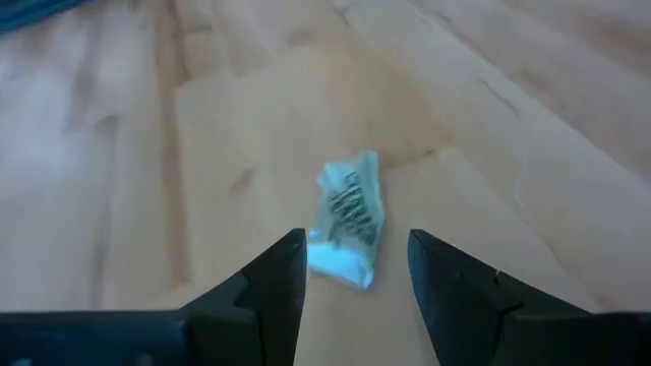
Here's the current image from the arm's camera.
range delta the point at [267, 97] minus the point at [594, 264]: 3.9 inches
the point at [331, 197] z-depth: 5.7 inches
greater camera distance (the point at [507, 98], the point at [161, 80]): the point at [161, 80]
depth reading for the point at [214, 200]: 6.6 inches
